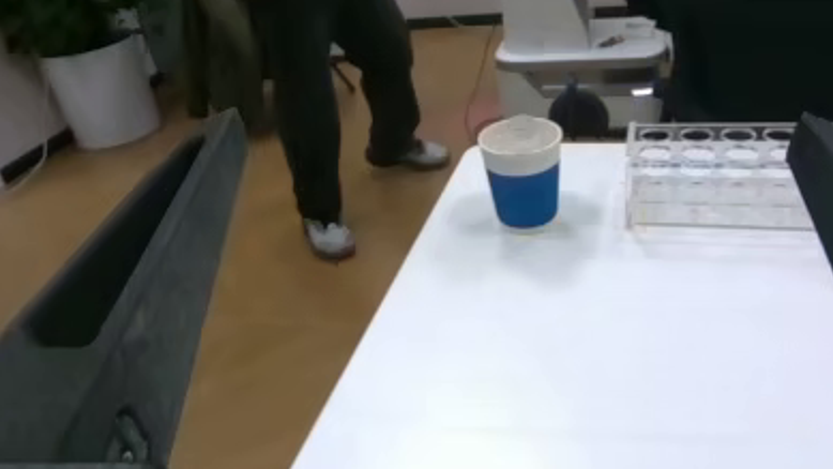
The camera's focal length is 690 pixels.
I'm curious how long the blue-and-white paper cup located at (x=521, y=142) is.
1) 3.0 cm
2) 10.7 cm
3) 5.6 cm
2
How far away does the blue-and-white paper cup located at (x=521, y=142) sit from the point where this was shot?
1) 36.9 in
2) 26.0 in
2
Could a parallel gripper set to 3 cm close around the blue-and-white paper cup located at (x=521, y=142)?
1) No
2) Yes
1
